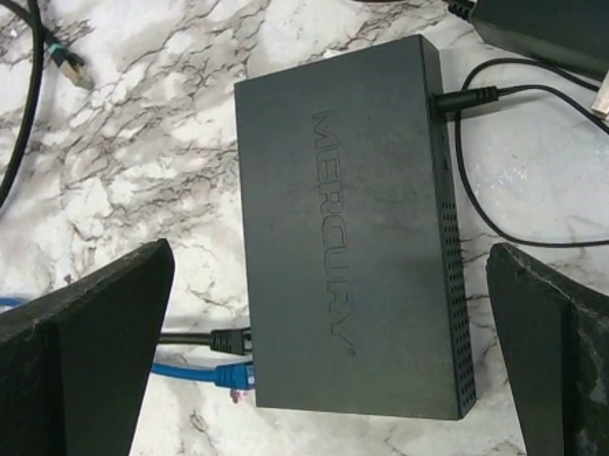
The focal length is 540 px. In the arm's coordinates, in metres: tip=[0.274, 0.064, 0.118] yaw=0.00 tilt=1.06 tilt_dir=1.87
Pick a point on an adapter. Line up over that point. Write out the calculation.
Adapter: at (589, 4)
Spot straight below the gripper: (426, 254)
Offset right in the picture: about 0.067 m
Offset up in the picture: about 0.088 m
Picture right, in the arm's axes = (cos(yaw), sin(yaw)) = (cos(0.00), sin(0.00)) = (1.000, 0.000)
Picture up, in the arm's axes = (-sin(yaw), cos(yaw)) = (0.000, 1.000)
Move = offset right * picture right + offset up * picture up = 0.067 * (1.000, 0.000) + 0.088 * (0.000, 1.000) = (0.067, 0.088) m
Target = tip + move = (0.274, 0.064) + (0.067, 0.088) = (0.341, 0.152) m
Distance to move = sqrt(0.067^2 + 0.088^2) = 0.111 m
Already lined up (within 0.02 m)? 0.111 >= 0.02, so no
